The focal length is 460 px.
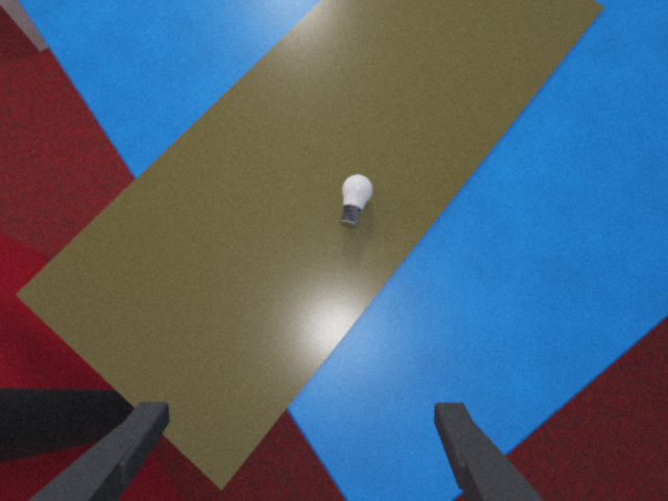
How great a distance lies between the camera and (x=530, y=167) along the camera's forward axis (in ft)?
1.435

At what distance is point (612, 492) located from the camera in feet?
3.327

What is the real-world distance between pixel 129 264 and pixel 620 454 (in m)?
1.140

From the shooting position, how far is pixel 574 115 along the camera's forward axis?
45.5 centimetres

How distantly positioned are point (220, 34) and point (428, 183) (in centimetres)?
27.0

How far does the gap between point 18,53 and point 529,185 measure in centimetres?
153.7

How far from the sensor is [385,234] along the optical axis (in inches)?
16.29

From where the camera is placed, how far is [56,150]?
1254mm

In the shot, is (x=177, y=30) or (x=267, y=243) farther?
(x=177, y=30)

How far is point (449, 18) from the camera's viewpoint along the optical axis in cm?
48.7

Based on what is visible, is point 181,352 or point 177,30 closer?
point 181,352

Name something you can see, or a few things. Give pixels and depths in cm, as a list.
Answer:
- bulb (355, 199): 39.8 cm

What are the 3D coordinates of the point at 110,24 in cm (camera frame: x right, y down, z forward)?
(-23.7, -24.0, 48.3)

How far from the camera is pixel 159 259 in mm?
405

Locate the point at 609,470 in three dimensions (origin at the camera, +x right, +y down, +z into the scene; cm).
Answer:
(62.0, 49.5, 102.7)

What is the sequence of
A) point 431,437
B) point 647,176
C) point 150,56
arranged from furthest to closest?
point 150,56, point 647,176, point 431,437

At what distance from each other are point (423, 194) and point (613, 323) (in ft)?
0.649

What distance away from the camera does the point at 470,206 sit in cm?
42.5
